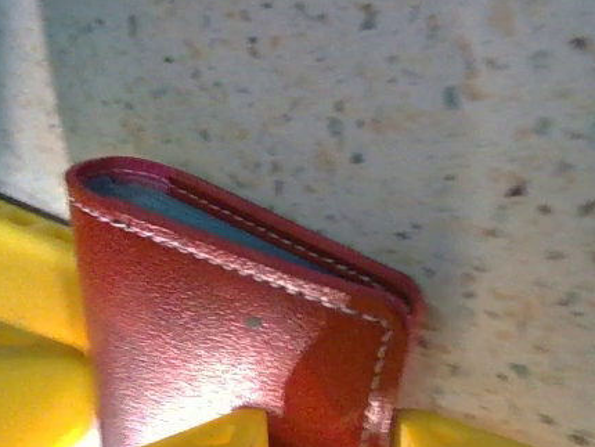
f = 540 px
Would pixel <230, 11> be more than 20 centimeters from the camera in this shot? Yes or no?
No
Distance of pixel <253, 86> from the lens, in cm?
9.8 centimeters
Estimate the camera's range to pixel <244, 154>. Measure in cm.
10.5 centimeters
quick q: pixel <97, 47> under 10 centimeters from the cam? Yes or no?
No
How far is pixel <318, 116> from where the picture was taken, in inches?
3.5 inches
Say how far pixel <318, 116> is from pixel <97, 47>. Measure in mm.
65 millimeters
